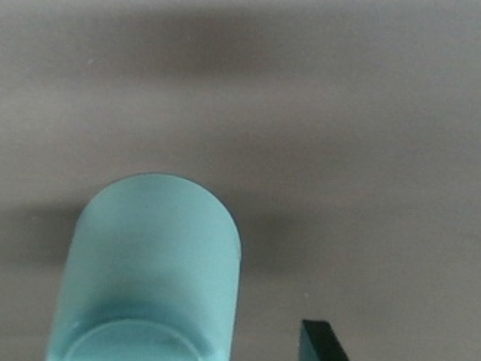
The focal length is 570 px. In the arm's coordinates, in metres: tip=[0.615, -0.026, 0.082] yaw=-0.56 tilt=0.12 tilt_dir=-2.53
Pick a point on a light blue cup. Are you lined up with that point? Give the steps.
Light blue cup: pixel (138, 355)
Going straight down, the gripper lands at: (138, 333)
Offset right in the image ≈ 0.000 m
Offset up in the image ≈ -0.004 m
Image right, in the arm's axes = (cos(yaw), sin(yaw)) = (cos(-0.56), sin(-0.56)) = (0.847, -0.531)
Image up, in the arm's axes = (-sin(yaw), cos(yaw)) = (0.531, 0.847)
Move = offset right · image right + offset up · image up = 0.000 · (0.847, -0.531) + (-0.004) · (0.531, 0.847) = (-0.002, -0.003) m
Goal = tip + move = (0.615, -0.026) + (-0.002, -0.003) = (0.613, -0.029) m
Distance to move = √((-0.002)² + (-0.003)²) = 0.004 m
Lined up (within 0.02 m)? 0.004 < 0.02, so yes
